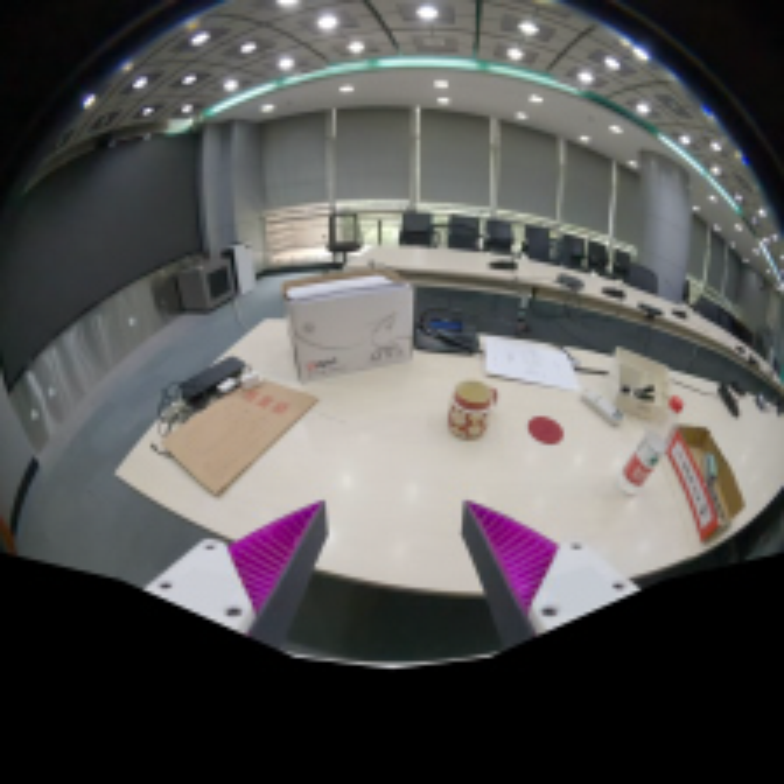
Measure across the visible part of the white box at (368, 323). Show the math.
Real size ≈ 30.3 cm
Edge pixels: (293, 334), (411, 317)
Size in pixels = √((411 - 293)² + (334 - 317)²) = 119 px
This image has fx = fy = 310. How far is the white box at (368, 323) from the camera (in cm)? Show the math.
Distance = focal length · real size / size in pixels = 310 · 30.3 / 119 = 78.9 cm
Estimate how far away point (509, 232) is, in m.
4.48
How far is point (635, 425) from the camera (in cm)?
63.4
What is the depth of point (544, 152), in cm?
363.8
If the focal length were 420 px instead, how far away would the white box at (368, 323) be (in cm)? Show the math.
Distance = focal length · real size / size in pixels = 420 · 30.3 / 119 = 106.9 cm
